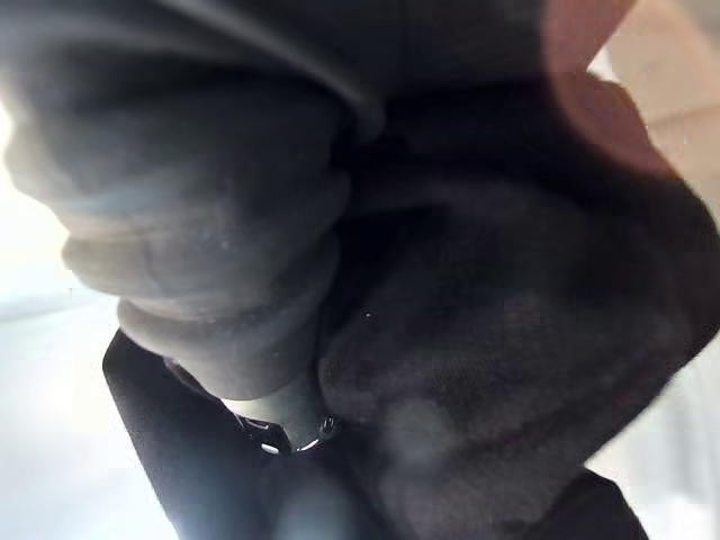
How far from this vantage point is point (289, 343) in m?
0.07

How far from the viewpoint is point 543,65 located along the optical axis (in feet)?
0.21

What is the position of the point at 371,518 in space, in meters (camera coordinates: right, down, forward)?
(0.005, 0.054, 0.079)

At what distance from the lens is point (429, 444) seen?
0.223ft

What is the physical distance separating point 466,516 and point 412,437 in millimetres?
19

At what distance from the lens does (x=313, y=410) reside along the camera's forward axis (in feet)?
0.26

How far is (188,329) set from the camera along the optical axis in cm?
6.2

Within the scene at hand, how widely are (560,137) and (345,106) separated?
0.158ft

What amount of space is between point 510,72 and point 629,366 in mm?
61

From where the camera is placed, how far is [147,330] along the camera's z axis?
63 millimetres

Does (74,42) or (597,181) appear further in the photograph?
(597,181)

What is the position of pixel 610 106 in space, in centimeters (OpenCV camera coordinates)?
(5.5, -3.9, 7.2)

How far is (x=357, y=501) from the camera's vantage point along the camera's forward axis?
0.08 m

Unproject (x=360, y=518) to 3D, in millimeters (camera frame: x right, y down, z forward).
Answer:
(2, 54, 79)

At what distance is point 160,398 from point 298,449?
4.1 cm

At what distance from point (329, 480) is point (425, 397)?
0.04m

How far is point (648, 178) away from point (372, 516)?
0.323 ft

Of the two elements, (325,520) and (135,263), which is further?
(325,520)

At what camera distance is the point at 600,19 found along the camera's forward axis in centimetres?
6.4

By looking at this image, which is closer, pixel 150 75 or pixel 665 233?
pixel 150 75

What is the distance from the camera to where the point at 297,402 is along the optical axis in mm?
78
